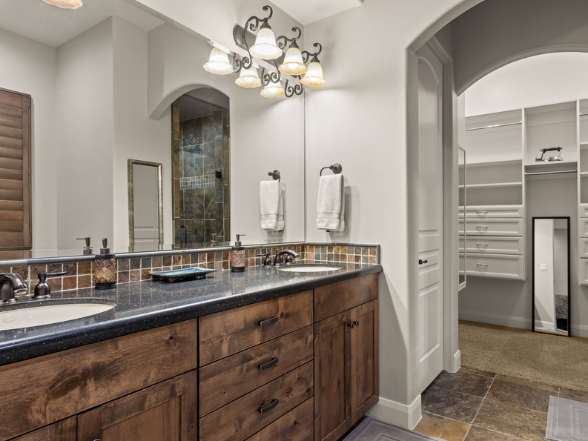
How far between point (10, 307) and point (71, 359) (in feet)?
1.40

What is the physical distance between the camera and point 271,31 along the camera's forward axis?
84.4 inches

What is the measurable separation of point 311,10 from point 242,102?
30.6 inches

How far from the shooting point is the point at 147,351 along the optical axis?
1.04m

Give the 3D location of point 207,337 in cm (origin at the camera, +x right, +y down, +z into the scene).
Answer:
(-28, 37, 121)

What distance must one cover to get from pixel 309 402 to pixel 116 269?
1001mm

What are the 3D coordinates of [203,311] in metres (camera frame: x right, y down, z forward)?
(-0.28, 0.29, 1.19)

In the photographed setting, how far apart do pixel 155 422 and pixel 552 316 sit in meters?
4.06

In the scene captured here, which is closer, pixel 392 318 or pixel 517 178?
pixel 392 318

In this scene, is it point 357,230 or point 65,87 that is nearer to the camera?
point 65,87

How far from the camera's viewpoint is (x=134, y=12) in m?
1.71

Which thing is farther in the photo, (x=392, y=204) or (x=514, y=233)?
(x=514, y=233)

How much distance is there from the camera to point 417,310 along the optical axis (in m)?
2.29

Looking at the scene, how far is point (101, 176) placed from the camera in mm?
1600

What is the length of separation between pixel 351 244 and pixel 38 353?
182 centimetres

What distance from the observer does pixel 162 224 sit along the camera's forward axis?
5.99 feet

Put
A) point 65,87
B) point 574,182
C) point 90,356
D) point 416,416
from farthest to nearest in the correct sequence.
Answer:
1. point 574,182
2. point 416,416
3. point 65,87
4. point 90,356

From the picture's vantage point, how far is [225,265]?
2127mm

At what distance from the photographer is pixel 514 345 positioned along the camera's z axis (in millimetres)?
3455

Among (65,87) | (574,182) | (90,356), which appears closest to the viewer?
(90,356)

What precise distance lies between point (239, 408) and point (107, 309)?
1.83 feet

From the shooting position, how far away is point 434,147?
273cm

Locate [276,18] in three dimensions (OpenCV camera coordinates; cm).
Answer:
(-11, -128, 245)
